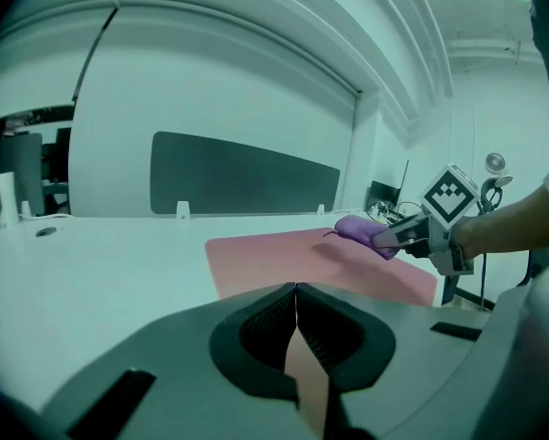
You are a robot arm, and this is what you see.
Prompt: Pixel (168, 153) is how far from the camera?
A) 17.4 centimeters
B) 25.0 centimeters
C) 36.1 centimeters
D) 12.1 centimeters
Response: C

Prompt: Estimate depth: pixel (325, 169).
A) 97.1 centimeters
B) 66.6 centimeters
Response: B

Prompt: Depth of pixel (238, 199) from the viewer?
A) 51.4 centimeters
B) 10.1 centimeters
C) 17.3 centimeters
D) 29.9 centimeters
Response: A

